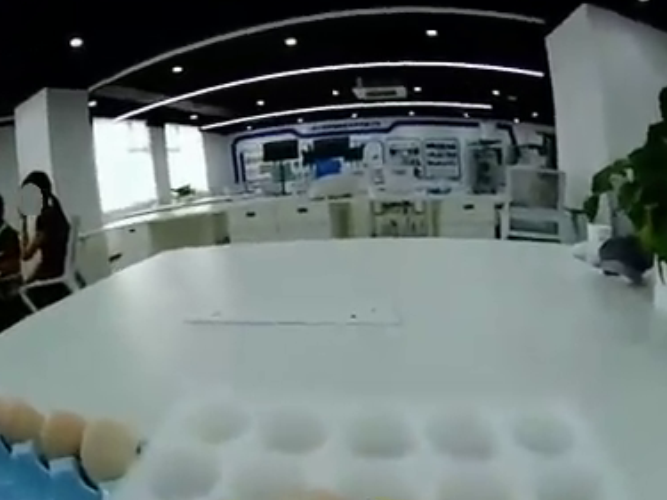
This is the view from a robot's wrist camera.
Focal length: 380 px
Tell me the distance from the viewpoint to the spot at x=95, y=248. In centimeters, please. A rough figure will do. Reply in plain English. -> From the viewpoint of this photo, the spot at x=95, y=248 is 368 cm away.
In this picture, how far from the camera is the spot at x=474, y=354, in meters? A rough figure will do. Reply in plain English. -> The spot at x=474, y=354 sits 0.37 m from the camera.
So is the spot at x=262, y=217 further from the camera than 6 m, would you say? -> No.
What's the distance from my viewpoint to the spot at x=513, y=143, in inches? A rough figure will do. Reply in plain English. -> From where the picture was taken, the spot at x=513, y=143 is about 246 in away.
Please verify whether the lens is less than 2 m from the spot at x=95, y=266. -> No.
